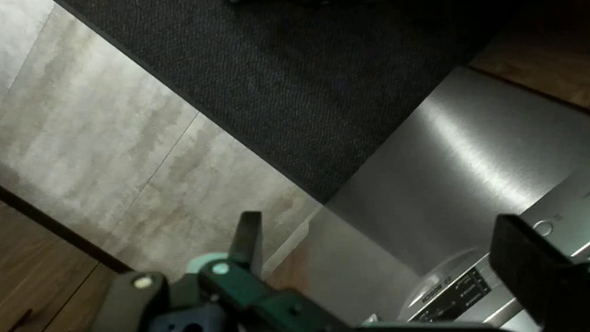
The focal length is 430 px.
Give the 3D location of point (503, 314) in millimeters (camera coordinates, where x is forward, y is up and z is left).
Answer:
(465, -163, -229)

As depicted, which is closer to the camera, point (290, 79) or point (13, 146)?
point (290, 79)

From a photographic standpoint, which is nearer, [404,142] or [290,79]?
[404,142]

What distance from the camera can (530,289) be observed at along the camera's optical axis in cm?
13.3

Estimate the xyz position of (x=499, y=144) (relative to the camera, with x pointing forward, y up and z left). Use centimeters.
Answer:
(70.2, 3.5, -33.3)

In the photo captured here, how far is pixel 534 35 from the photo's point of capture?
889 mm

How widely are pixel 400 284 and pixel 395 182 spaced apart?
32.2 centimetres

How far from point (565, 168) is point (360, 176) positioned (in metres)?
0.636

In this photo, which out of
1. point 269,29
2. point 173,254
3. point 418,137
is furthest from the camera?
point 173,254

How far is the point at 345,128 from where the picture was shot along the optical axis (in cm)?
123.8

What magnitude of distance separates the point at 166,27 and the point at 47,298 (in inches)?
30.66

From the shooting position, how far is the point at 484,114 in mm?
809

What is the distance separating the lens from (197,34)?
1.156m

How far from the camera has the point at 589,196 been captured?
0.472 meters

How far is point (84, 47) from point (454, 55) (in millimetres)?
994

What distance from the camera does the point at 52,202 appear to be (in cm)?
134.3

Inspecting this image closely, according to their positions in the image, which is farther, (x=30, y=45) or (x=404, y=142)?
(x=30, y=45)

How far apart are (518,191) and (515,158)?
0.077 m

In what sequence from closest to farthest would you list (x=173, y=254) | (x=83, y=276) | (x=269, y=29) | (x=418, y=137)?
(x=418, y=137) → (x=269, y=29) → (x=83, y=276) → (x=173, y=254)

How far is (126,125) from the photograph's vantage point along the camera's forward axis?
1252mm

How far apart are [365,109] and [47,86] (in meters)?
0.900

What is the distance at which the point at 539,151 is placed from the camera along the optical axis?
60.4 centimetres

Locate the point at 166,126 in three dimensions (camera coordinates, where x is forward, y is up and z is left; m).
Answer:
(1.251, 0.114, 0.374)
